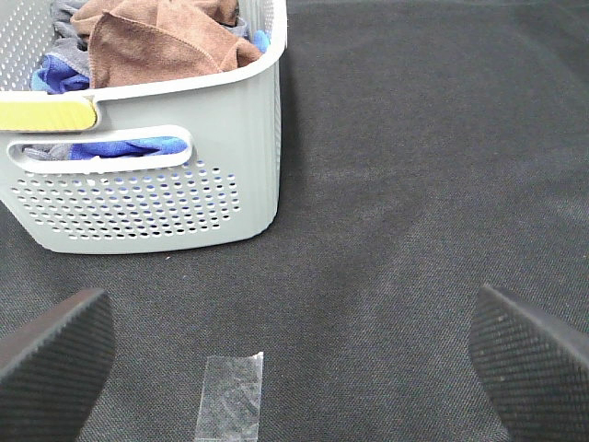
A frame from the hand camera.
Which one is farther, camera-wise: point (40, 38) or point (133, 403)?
point (40, 38)
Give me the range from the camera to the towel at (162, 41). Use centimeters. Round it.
44
